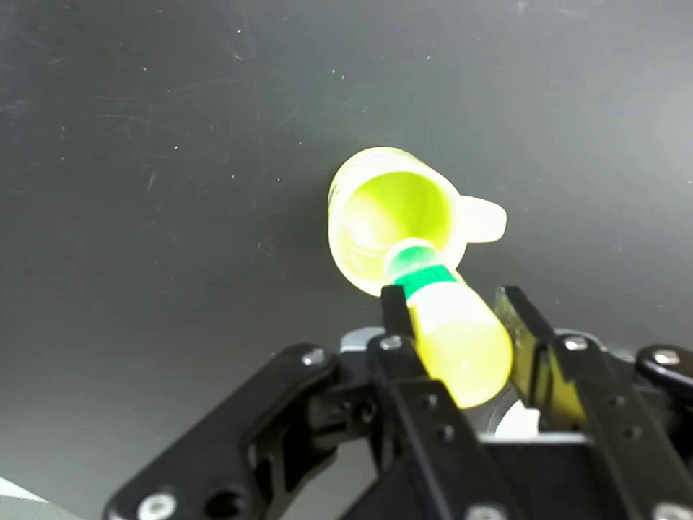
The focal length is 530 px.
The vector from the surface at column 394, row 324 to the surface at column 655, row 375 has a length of 6 centimeters.
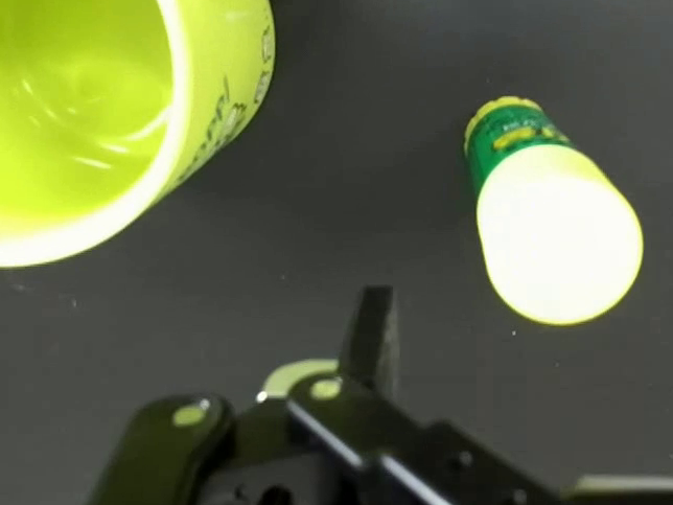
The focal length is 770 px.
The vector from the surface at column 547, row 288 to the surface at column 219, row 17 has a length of 10 centimeters.
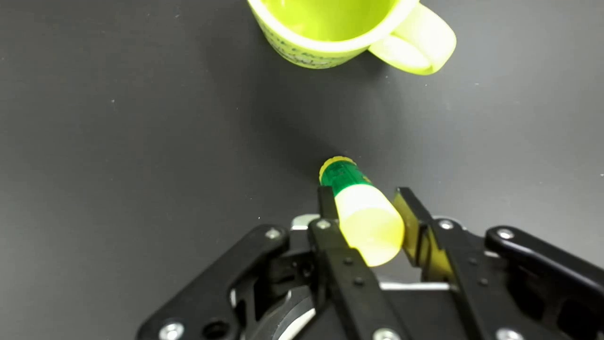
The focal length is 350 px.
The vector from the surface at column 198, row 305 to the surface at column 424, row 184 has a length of 22 centimeters.
